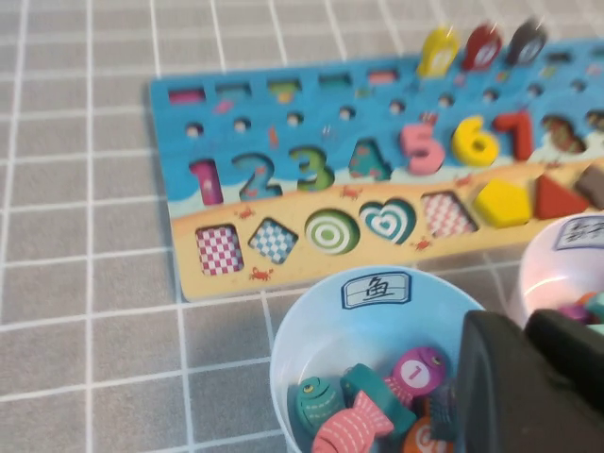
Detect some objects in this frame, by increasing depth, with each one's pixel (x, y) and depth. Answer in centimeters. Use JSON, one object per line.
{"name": "pink toy fish", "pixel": [354, 429], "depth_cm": 26.8}
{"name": "teal toy fish", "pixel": [360, 377], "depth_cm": 28.2}
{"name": "teal toy fish", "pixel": [316, 400], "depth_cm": 28.6}
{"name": "purple toy fish", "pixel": [419, 371], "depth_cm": 30.0}
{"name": "light blue bowl", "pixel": [372, 315], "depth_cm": 31.9}
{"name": "yellow pentagon block", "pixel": [501, 203], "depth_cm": 37.3}
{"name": "wooden number puzzle board", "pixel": [274, 176], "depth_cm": 37.6}
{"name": "red triangle block", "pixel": [553, 200], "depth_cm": 38.1}
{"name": "pink number five", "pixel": [427, 155], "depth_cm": 39.4}
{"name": "yellow number six", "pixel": [473, 145], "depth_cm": 40.4}
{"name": "red number seven", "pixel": [519, 124], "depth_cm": 41.4}

